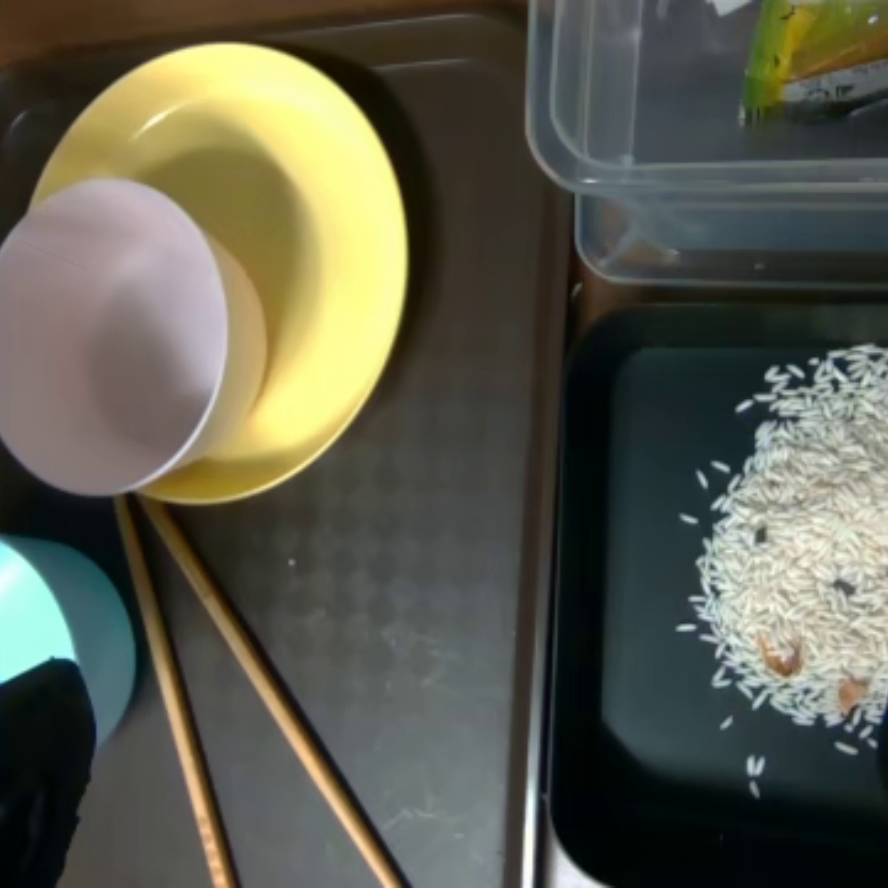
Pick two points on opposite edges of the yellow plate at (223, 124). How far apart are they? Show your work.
True size ≈ 17.5 cm
Opposite edges: (165, 58), (315, 455)
Apparent size = √((315 − 165)² + (455 − 58)²) = 424 px
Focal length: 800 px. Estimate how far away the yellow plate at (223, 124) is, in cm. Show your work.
Distance from the camera = focal length × true size ÷ apparent size = 800 × 17.5 ÷ 424 = 33.0 cm
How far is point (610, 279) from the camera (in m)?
0.29
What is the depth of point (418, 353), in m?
0.31
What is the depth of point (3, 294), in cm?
32.0
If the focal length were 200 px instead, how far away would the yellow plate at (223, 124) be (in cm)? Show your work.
Distance from the camera = focal length × true size ÷ apparent size = 200 × 17.5 ÷ 424 = 8.3 cm
